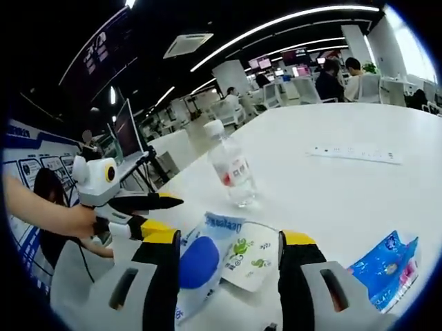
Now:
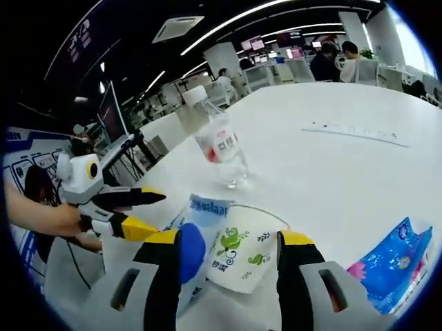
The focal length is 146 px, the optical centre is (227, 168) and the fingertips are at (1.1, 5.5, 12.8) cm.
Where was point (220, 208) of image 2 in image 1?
[233, 224]
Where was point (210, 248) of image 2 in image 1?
[223, 257]
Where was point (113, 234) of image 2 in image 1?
[131, 237]
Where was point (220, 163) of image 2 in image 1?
[233, 186]
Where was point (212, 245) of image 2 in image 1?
[225, 255]
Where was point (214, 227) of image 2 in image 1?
[227, 239]
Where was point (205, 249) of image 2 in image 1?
[219, 258]
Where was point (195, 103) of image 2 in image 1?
[214, 135]
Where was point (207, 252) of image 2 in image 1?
[221, 260]
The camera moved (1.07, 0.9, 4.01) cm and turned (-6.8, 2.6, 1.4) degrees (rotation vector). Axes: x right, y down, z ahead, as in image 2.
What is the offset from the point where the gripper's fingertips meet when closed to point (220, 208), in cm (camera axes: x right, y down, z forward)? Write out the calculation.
Match in image 1: (233, 224)
Lens distortion: small
Corrected for the turn = (233, 224) rotated by (6.8, -2.6, -1.4) degrees = (227, 205)
Parallax in x = 227 - 220 = 7 px, too small to triangulate
Depth by eye ≈ 20.2 cm
Right of the camera ≈ -1.0 cm
Down from the camera ≈ 5.8 cm
From the fingertips = (right, down, depth) - fingertips = (-1.0, 5.8, 20.2) - (1.1, 5.5, 12.8) = (-2.1, 0.3, 7.4) cm
Would the fingertips close on that exact spot? no
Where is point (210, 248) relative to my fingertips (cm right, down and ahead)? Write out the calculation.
Match in image 1: (223, 257)
Lens distortion: too large to triangulate
Depth by eye ≈ 17.0 cm
Right of the camera ≈ -2.3 cm
Down from the camera ≈ 10.6 cm
From the fingertips = (right, down, depth) - fingertips = (-2.3, 10.6, 17.0) - (1.1, 5.5, 12.8) = (-3.4, 5.1, 4.2) cm
Would the fingertips close on that exact spot? no
